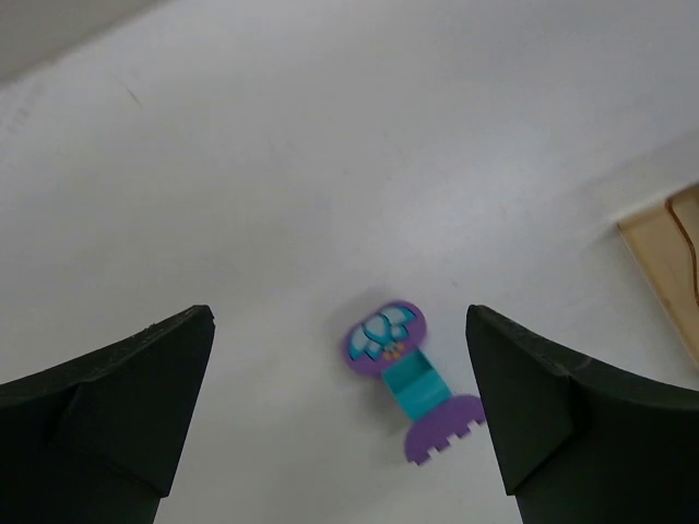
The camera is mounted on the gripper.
**Which is more close to camera, the spot at pixel x=62, y=189 or the spot at pixel x=37, y=437?**
spot at pixel x=37, y=437

**Which is more close to camera, the spot at pixel x=359, y=144 or the spot at pixel x=614, y=443?**
spot at pixel x=614, y=443

**Which is more close to camera, the spot at pixel x=526, y=454 or the spot at pixel x=279, y=381?**
spot at pixel x=526, y=454

